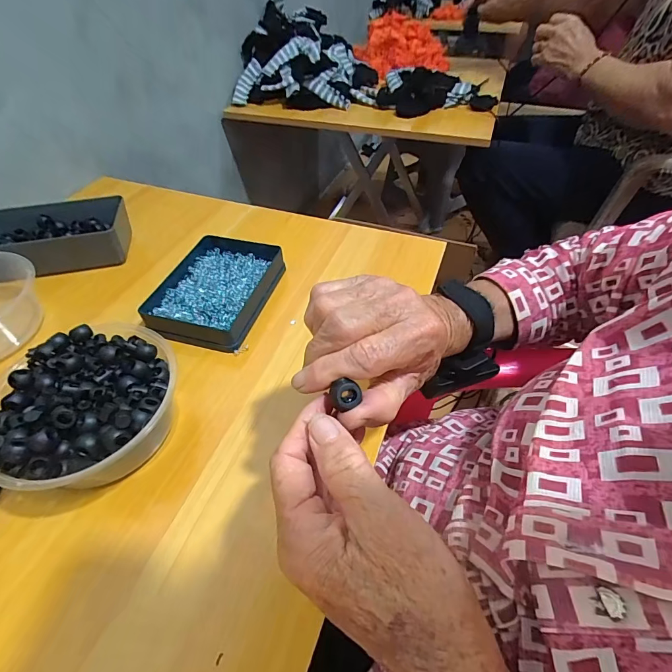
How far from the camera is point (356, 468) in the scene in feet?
0.562

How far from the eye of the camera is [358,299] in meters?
0.217

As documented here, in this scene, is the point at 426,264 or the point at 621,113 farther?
the point at 621,113

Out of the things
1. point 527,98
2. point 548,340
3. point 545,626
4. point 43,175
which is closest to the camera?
point 545,626

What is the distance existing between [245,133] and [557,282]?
109.2 centimetres

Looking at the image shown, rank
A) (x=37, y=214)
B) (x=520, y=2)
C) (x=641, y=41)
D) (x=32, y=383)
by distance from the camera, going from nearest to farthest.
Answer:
(x=32, y=383) → (x=37, y=214) → (x=641, y=41) → (x=520, y=2)

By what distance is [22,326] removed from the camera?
44.5 cm

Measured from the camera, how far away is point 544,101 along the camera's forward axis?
4.700ft

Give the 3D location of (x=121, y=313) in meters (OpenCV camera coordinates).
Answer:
(-0.262, -0.028, 0.458)

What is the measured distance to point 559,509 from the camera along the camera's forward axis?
179 millimetres

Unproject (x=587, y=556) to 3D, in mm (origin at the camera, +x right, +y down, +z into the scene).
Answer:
(108, 95, 161)

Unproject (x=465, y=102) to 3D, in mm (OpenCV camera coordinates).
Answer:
(290, -524, 843)

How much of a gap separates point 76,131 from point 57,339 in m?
0.446

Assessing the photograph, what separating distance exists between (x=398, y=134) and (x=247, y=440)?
723mm

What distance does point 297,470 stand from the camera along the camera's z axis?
0.599ft

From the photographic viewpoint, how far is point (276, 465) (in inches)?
7.25

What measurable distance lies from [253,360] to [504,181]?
78.1 cm

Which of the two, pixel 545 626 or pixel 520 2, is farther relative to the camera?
pixel 520 2

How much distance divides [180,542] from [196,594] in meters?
0.037

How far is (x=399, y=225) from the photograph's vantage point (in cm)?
145.0

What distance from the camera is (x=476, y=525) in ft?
0.758

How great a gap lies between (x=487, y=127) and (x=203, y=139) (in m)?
0.649

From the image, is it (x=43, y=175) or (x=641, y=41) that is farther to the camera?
(x=641, y=41)
